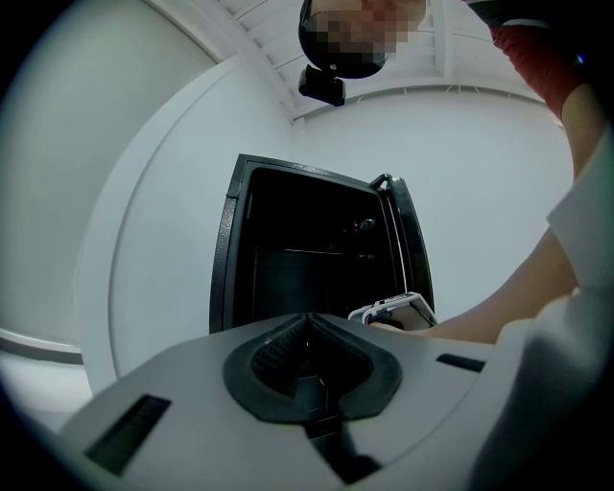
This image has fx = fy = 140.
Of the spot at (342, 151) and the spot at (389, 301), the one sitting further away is the spot at (342, 151).
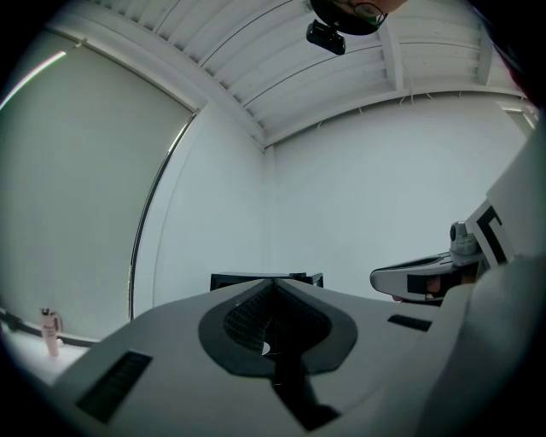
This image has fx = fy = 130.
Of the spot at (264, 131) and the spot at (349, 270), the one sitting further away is the spot at (264, 131).
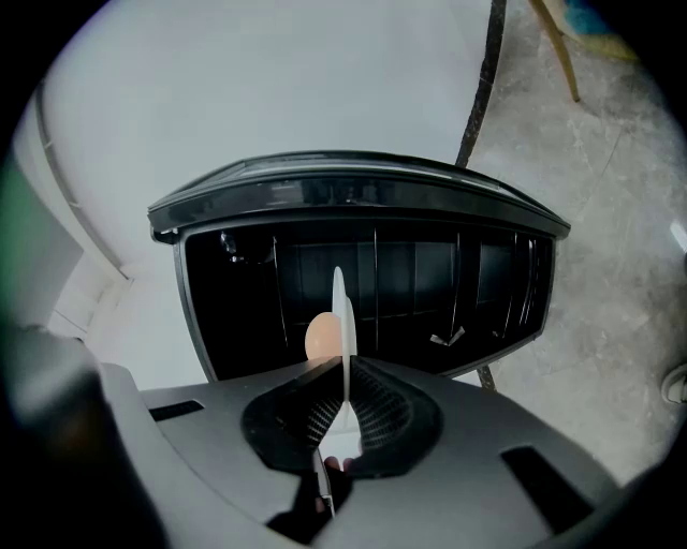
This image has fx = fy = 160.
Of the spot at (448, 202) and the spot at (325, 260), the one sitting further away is the spot at (325, 260).
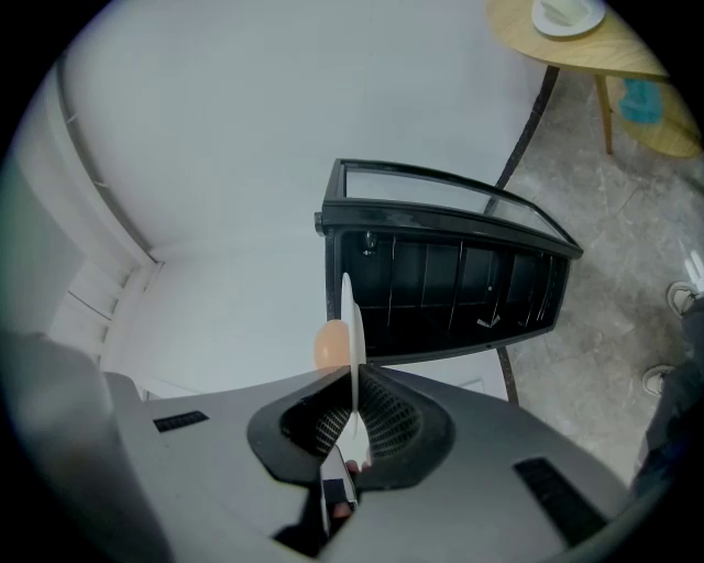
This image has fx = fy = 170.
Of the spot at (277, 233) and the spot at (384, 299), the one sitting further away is the spot at (277, 233).
